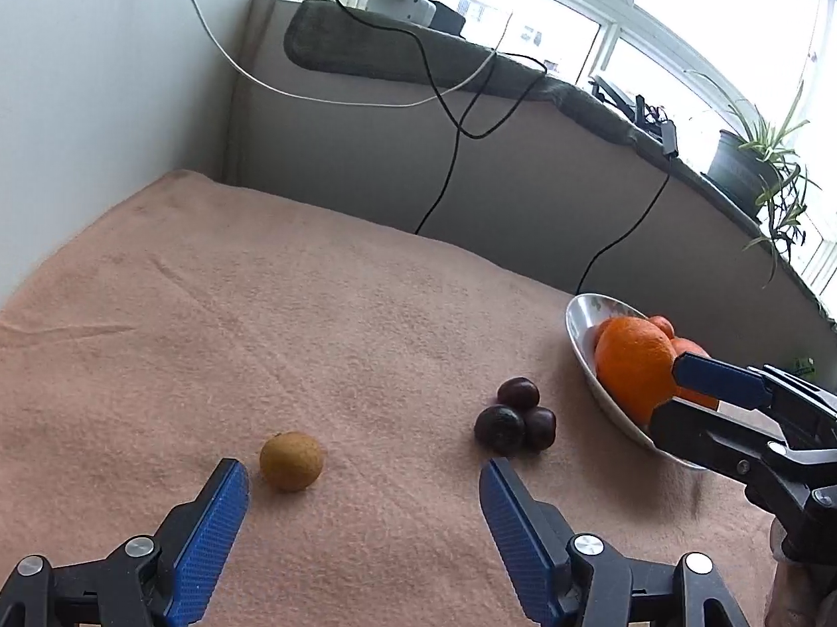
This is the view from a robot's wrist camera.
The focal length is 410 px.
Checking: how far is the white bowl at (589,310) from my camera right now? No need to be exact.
31 cm.
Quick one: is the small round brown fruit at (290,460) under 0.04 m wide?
Yes.
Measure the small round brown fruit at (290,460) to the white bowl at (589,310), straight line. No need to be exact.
28 cm.
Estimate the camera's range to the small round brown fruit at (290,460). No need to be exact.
15 cm.
